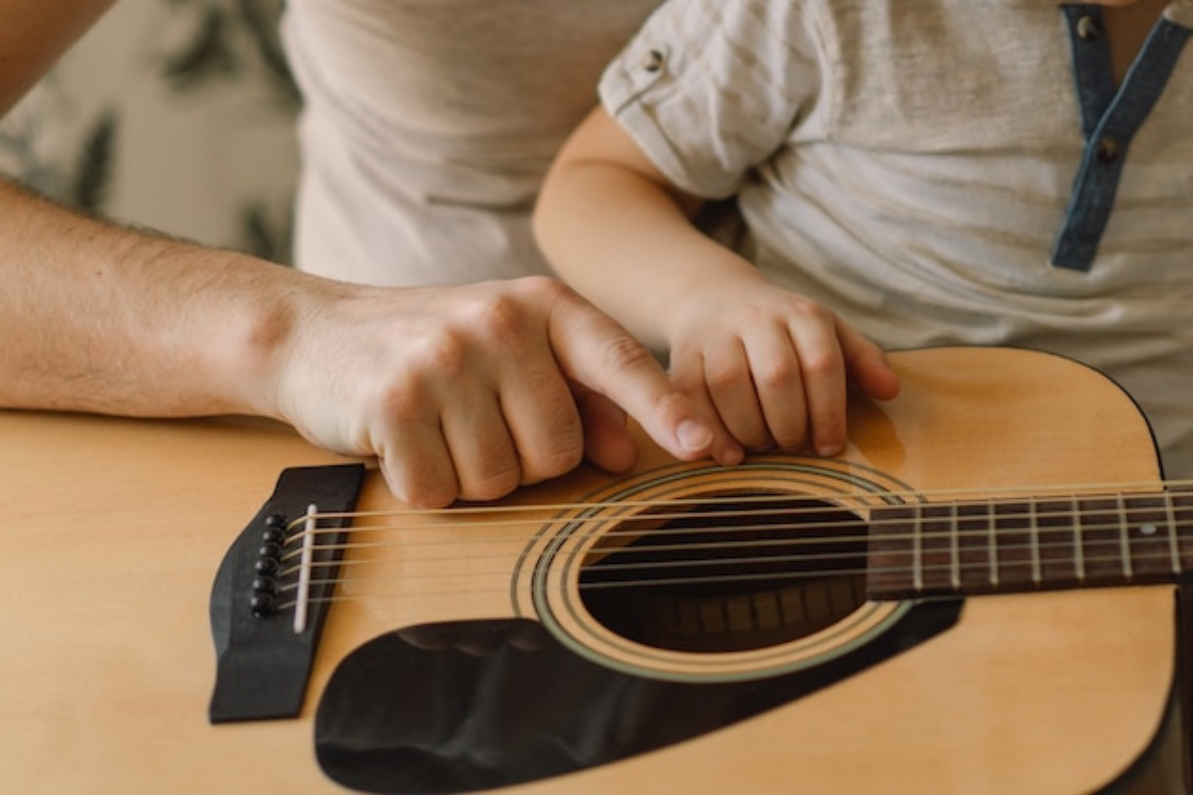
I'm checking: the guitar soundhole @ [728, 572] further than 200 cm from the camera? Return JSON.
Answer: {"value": false}
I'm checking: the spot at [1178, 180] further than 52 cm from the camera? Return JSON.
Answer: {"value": true}
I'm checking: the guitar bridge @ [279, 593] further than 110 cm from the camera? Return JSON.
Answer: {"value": false}
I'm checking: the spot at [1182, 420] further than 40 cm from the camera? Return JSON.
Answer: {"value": true}
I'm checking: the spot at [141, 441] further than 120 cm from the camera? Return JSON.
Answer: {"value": false}
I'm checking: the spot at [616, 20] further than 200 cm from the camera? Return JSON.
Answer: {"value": false}
